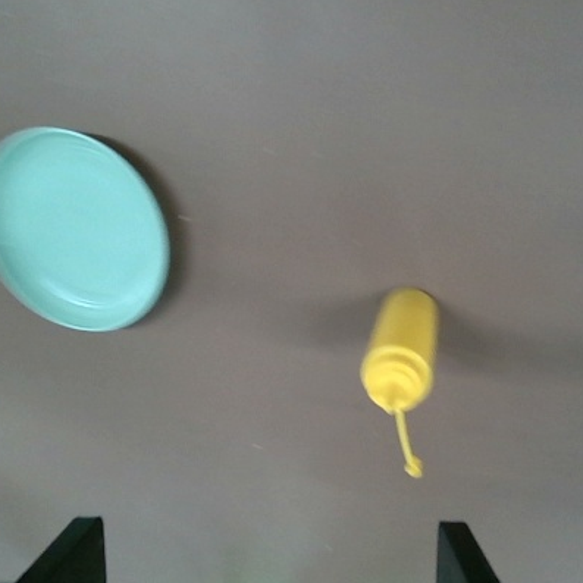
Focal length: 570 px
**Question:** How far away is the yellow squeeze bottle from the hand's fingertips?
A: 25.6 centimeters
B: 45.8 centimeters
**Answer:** A

